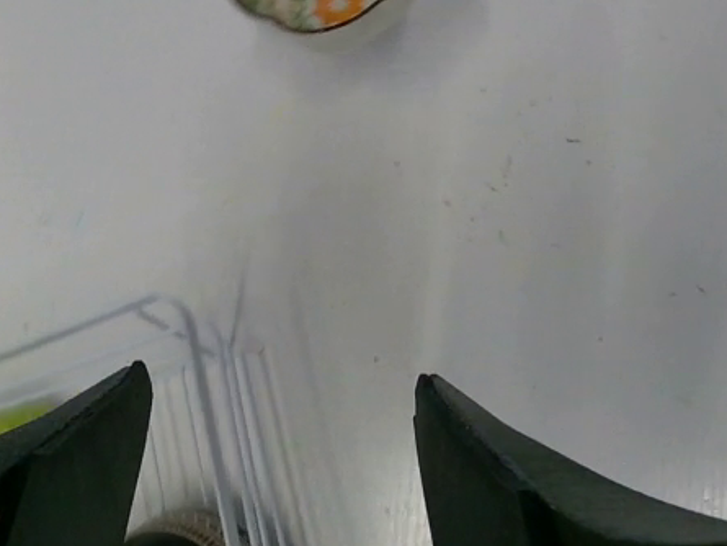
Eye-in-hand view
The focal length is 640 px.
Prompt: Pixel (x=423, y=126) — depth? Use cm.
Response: approximately 41.4 cm

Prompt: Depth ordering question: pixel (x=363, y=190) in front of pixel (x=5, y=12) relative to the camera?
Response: yes

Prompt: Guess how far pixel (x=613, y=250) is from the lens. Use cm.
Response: approximately 37.0 cm

